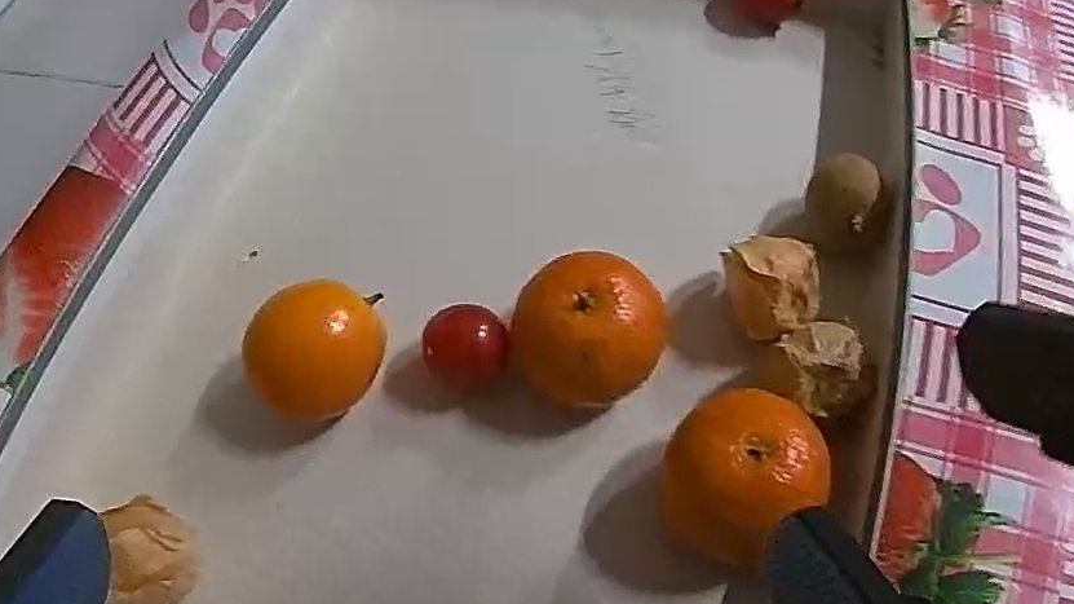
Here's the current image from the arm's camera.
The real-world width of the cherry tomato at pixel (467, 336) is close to 2 cm.
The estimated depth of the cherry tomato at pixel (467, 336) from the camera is 20 cm.
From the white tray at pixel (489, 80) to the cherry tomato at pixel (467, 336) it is 11 cm.
